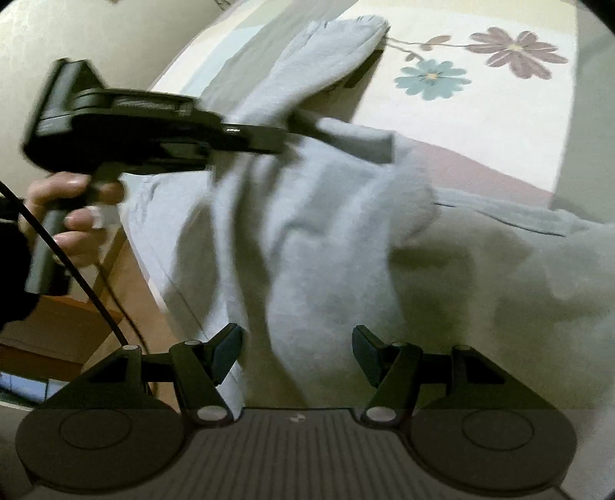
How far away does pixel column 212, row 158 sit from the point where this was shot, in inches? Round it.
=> 8 in, roughly.
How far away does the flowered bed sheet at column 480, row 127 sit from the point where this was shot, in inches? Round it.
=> 7 in, roughly.
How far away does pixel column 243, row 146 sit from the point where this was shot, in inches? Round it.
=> 7 in, roughly.
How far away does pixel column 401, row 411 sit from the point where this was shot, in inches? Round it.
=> 2 in, roughly.
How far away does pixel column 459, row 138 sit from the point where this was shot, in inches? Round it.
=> 7 in, roughly.
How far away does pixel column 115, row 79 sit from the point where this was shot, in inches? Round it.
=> 41 in, roughly.
